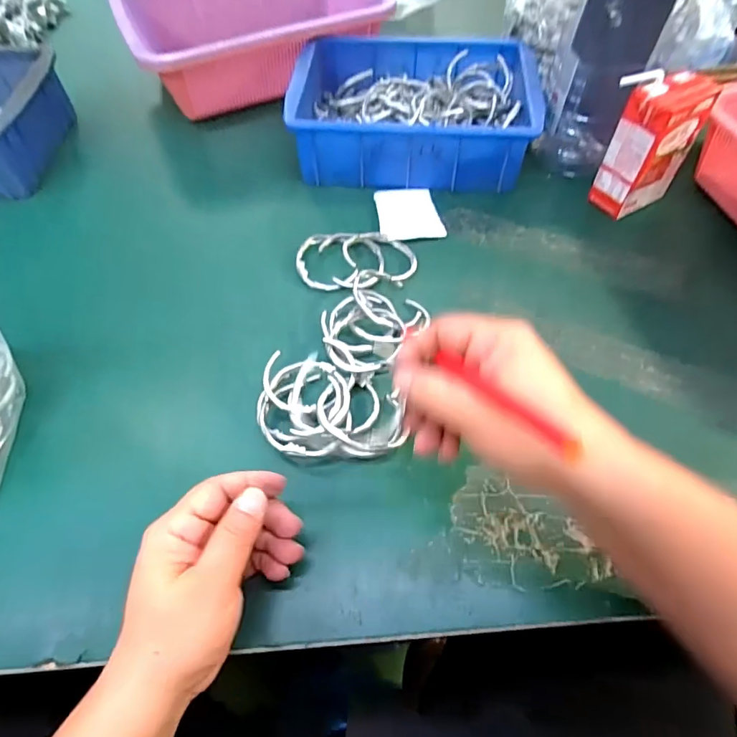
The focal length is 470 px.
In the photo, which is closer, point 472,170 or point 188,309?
point 188,309

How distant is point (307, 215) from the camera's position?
0.471m

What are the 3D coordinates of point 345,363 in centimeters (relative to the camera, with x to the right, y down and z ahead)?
(-1.7, -0.3, 35.5)

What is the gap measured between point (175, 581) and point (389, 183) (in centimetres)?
40.6

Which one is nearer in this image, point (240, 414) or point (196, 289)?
point (240, 414)

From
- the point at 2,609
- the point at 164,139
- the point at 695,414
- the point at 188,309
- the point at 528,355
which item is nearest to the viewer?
the point at 528,355

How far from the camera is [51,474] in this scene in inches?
13.16

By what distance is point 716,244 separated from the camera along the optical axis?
43.7 centimetres

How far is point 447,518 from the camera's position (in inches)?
12.35

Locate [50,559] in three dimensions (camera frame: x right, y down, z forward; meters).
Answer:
(-0.208, 0.125, 0.309)

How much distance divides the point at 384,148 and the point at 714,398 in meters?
0.356

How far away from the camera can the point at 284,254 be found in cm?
44.1

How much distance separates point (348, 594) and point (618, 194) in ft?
1.377

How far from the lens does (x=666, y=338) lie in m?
0.386

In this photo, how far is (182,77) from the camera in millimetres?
510

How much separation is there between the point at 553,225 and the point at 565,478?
32.5 cm

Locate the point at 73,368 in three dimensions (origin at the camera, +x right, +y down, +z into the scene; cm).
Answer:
(-22.9, 0.0, 36.8)

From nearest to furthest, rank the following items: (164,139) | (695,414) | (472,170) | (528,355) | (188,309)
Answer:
(528,355)
(695,414)
(188,309)
(472,170)
(164,139)

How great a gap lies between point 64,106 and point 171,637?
1.950 feet

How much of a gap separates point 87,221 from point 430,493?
421mm

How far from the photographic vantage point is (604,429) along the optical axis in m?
0.216

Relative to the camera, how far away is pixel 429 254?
0.439 meters
